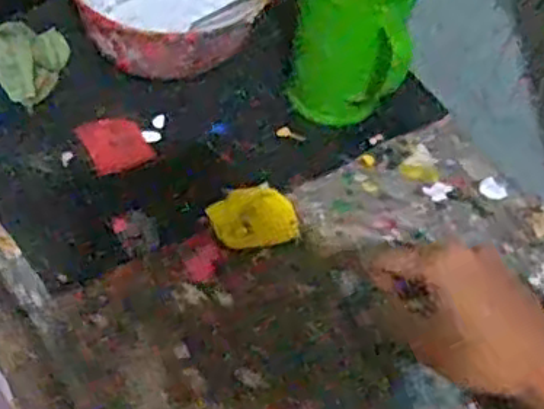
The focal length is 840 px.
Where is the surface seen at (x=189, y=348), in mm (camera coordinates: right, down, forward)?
(-56, 99, 569)

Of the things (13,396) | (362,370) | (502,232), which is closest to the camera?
(13,396)

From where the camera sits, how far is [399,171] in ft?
2.30

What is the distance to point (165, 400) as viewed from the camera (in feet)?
1.76

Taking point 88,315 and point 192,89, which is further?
point 192,89

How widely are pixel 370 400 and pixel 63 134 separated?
1.042 feet

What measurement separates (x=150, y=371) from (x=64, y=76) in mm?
273

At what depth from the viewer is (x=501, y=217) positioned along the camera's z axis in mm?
669

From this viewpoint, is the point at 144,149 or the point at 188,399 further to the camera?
the point at 144,149

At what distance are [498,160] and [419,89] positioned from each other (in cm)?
8.9

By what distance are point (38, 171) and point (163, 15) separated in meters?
0.20

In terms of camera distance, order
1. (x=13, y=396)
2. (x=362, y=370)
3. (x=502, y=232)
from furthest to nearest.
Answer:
(x=502, y=232) → (x=362, y=370) → (x=13, y=396)

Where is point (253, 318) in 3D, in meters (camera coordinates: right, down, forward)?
(-0.013, 0.080, 0.590)

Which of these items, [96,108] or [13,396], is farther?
[96,108]

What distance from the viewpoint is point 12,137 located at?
25.81 inches

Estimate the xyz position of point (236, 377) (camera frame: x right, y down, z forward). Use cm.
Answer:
(-2.4, 11.7, 55.9)

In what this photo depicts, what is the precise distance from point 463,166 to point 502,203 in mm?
47

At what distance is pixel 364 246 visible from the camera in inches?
25.39

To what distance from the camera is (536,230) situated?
661mm

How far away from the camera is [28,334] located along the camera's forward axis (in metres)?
0.55

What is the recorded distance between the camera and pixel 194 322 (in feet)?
1.91

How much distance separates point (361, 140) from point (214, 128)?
4.78 inches

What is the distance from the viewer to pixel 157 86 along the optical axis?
2.319ft
